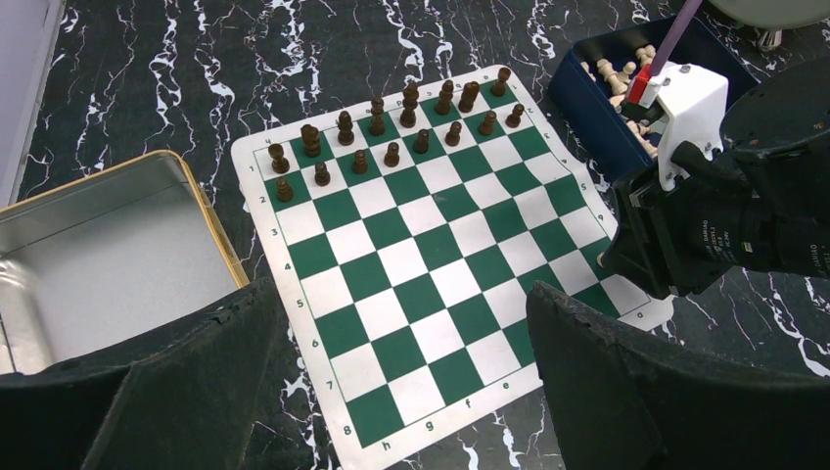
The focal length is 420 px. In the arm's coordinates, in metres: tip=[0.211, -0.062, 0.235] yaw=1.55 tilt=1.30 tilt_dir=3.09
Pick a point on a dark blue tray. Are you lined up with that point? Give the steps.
Dark blue tray: at (580, 95)
Spot straight below the gripper: (376, 370)
Error right in the picture: about 0.208 m
Error up in the picture: about 0.278 m
Picture right, in the arm's axes = (cos(yaw), sin(yaw)) = (cos(1.55), sin(1.55)) = (0.021, 1.000)
Picture up, in the arm's axes = (-sin(yaw), cos(yaw)) = (-1.000, 0.021)
Move = error right * picture right + error up * picture up = 0.208 * (0.021, 1.000) + 0.278 * (-1.000, 0.021) = (-0.274, 0.214) m
Goal = tip + move = (0.211, -0.062) + (-0.274, 0.214) = (-0.063, 0.152) m
Length of the move = sqrt((-0.274)^2 + 0.214^2) = 0.348 m
Lined up (within 0.02 m)? 0.348 >= 0.02, so no
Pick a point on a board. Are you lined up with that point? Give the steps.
Board: at (413, 247)
Spot straight below the gripper: (376, 370)
Error right in the picture: about 0.032 m
Error up in the picture: about 0.112 m
Picture right, in the arm's axes = (cos(yaw), sin(yaw)) = (cos(1.55), sin(1.55)) = (0.021, 1.000)
Picture up, in the arm's axes = (-sin(yaw), cos(yaw)) = (-1.000, 0.021)
Move = error right * picture right + error up * picture up = 0.032 * (0.021, 1.000) + 0.112 * (-1.000, 0.021) = (-0.111, 0.034) m
Goal = tip + move = (0.211, -0.062) + (-0.111, 0.034) = (0.100, -0.028) m
Length of the move = sqrt((-0.111)^2 + 0.034^2) = 0.116 m
Lined up (within 0.02 m)? 0.116 >= 0.02, so no
